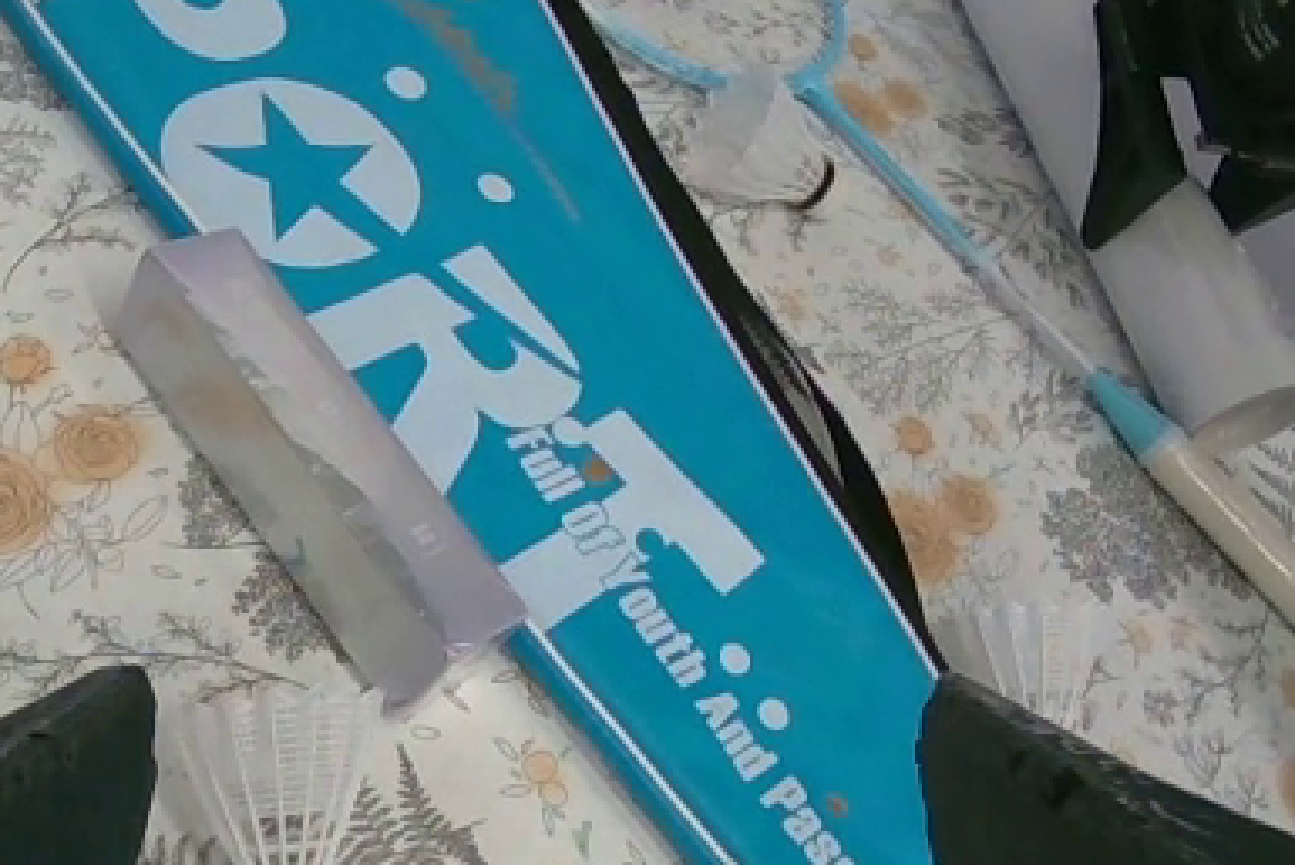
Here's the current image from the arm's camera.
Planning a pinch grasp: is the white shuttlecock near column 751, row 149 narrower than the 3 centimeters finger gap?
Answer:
No.
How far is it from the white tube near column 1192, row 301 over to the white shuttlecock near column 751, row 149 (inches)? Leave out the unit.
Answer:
9.6
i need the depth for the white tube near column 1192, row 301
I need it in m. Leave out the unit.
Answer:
0.644
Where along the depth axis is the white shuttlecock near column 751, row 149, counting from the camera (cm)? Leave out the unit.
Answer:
57.8
